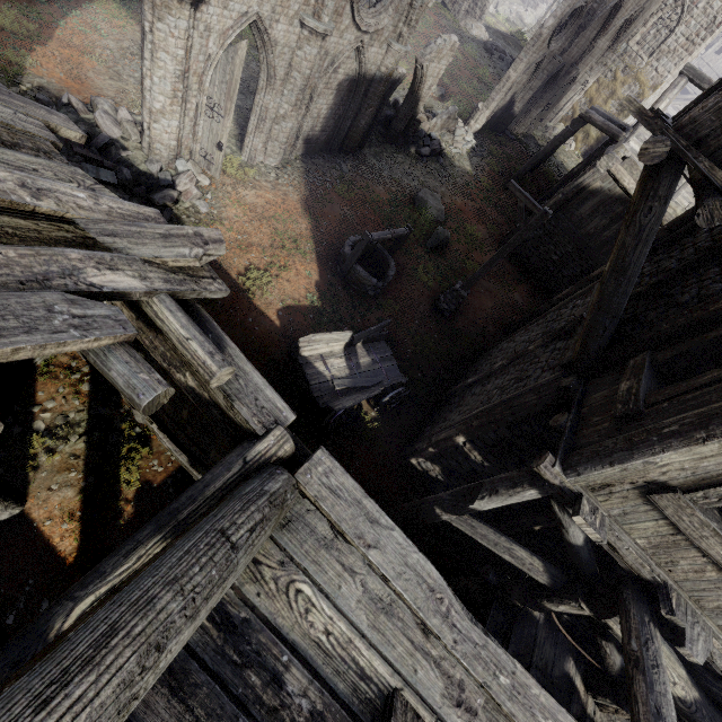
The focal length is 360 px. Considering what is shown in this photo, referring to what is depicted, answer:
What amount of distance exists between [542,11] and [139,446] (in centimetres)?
7766

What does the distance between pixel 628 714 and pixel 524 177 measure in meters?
24.4

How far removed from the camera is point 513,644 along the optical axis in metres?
6.47

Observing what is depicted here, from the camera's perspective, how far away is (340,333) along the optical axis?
941 cm

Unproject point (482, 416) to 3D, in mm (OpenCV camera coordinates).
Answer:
(2643, 1217, 7867)

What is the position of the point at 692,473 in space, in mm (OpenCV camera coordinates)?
(3586, 1216, 3910)

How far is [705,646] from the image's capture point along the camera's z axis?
442 centimetres

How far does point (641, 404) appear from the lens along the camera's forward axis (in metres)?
4.54

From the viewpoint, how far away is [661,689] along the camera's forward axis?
156 inches

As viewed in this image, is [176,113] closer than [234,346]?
No

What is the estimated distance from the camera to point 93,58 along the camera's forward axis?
38.0 feet

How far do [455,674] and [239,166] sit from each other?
14.2m

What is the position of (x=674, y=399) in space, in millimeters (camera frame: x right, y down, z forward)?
(3706, 461, 4273)

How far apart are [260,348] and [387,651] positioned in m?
7.89

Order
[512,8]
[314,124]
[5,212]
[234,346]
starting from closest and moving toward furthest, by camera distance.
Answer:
[5,212] < [234,346] < [314,124] < [512,8]

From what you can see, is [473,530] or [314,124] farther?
[314,124]

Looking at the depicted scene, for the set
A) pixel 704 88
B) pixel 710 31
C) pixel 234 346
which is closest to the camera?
pixel 234 346

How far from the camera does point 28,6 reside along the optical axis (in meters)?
11.6

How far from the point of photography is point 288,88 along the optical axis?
11.1 metres

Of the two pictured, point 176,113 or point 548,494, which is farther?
point 176,113

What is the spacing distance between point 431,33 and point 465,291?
29.0 meters

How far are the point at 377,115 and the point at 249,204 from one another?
7387mm

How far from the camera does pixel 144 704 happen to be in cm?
218
